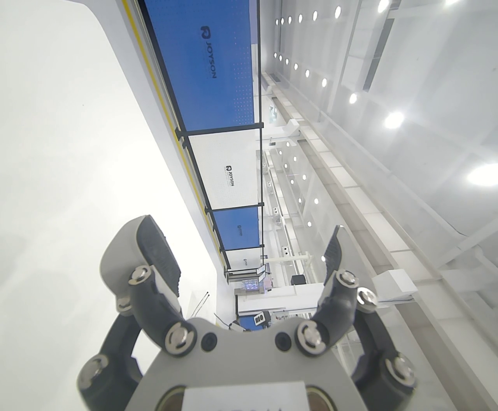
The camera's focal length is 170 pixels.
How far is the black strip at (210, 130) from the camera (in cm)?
214.3
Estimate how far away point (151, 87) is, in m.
1.659
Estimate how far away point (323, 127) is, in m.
6.091
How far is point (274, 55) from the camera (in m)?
8.189
